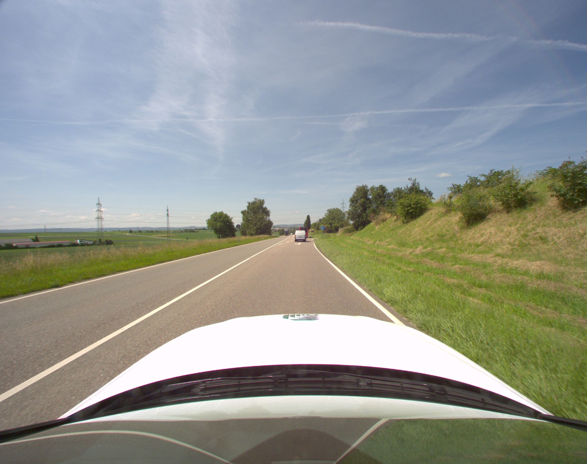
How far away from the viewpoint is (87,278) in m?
7.36

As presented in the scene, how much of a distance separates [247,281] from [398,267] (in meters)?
6.53

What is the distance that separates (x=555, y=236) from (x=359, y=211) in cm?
4505

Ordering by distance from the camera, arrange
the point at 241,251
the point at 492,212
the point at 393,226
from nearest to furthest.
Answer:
1. the point at 492,212
2. the point at 241,251
3. the point at 393,226

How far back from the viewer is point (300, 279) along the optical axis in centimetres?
715

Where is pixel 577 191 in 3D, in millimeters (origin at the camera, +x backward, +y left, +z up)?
(-7110, -9051, 1240)

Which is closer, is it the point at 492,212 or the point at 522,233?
the point at 522,233

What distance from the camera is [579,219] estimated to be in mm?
6574

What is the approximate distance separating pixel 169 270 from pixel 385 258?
415 inches

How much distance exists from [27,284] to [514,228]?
51.2ft

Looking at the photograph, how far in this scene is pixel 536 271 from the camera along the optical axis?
560 centimetres

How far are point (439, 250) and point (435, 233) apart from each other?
7.80 feet

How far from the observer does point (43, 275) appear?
7532mm

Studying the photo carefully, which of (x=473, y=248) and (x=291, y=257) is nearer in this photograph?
(x=473, y=248)

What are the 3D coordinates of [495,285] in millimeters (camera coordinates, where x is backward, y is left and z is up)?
(-5905, -5326, -1453)

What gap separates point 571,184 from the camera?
7279 millimetres

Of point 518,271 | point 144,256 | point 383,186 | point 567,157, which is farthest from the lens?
point 383,186

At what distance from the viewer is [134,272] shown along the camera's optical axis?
855 centimetres

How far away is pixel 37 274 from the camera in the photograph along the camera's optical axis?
25.9 ft

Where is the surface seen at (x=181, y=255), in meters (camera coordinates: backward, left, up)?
(-13.71, 7.23, -1.55)

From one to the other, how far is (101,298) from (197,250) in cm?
1218

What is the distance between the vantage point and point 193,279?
728 cm

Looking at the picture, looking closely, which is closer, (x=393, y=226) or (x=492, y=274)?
(x=492, y=274)
